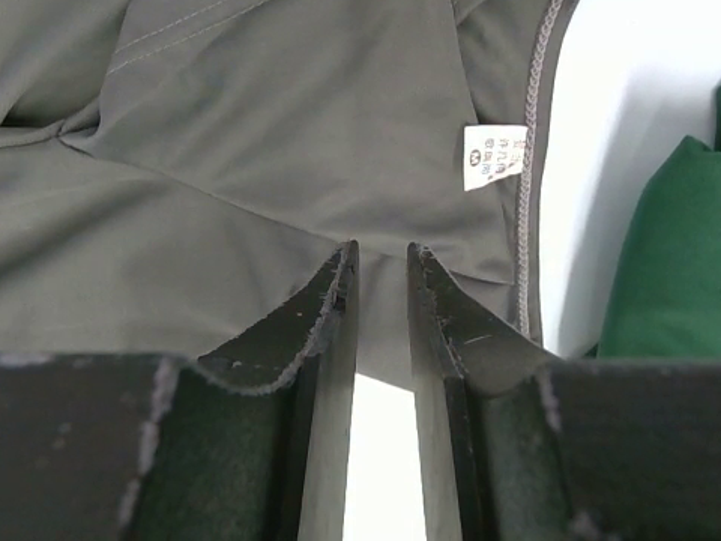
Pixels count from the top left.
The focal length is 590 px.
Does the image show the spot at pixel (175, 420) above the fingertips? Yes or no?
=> No
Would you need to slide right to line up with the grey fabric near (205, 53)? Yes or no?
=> No
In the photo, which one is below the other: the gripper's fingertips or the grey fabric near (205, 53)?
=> The gripper's fingertips
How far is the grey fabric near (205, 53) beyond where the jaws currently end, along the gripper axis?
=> 9.6 cm
